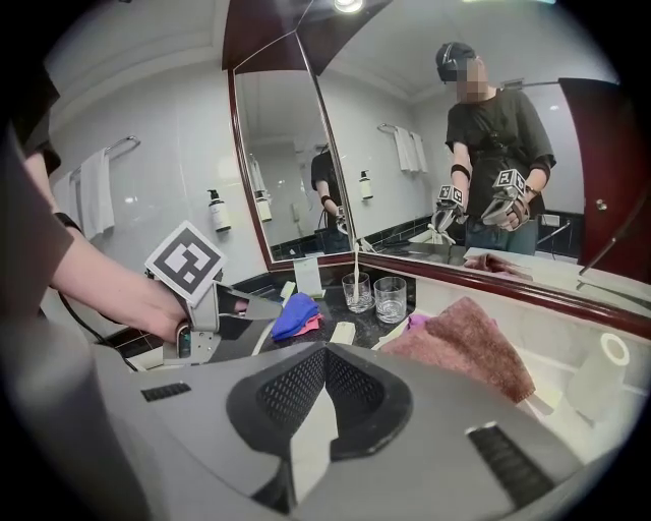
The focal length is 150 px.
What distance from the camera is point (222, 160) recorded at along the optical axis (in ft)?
1.595

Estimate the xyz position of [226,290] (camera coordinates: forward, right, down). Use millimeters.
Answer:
(162, -121, 32)

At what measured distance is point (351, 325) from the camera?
0.338 meters

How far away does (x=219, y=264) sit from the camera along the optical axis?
148mm

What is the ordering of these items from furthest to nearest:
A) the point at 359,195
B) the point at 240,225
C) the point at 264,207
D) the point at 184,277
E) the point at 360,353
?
the point at 359,195 > the point at 264,207 > the point at 240,225 > the point at 184,277 > the point at 360,353

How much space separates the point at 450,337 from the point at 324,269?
462 millimetres

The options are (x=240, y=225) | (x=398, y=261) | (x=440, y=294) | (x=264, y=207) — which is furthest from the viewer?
(x=264, y=207)

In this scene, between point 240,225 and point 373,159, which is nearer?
point 240,225

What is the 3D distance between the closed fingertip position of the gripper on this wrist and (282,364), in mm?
38

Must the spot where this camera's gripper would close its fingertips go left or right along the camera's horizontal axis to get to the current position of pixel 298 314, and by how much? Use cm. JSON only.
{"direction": "left", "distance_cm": 7.6}

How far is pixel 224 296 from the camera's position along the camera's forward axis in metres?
0.165

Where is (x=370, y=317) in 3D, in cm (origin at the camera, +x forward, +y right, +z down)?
(38.4, 11.4, 14.4)

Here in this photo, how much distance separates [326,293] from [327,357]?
0.473 m

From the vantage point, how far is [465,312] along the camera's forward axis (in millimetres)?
153

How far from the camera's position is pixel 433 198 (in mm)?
1373

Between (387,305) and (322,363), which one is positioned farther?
(387,305)

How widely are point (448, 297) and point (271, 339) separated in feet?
1.463

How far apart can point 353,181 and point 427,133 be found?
1.226 m

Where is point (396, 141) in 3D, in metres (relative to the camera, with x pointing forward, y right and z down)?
(0.957, 0.537, -0.955)

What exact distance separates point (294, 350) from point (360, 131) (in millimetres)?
1195

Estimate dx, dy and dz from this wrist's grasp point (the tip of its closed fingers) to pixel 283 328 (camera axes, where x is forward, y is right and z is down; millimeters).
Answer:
(273, -110, 118)

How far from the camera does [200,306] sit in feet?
0.429

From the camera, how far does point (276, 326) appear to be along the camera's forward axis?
0.391 metres

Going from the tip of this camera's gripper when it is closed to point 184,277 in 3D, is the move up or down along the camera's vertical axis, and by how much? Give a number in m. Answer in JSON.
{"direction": "up", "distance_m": 0.039}

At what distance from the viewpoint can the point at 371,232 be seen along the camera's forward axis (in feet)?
3.155

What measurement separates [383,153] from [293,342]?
125.4 cm

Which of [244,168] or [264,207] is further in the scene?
[264,207]
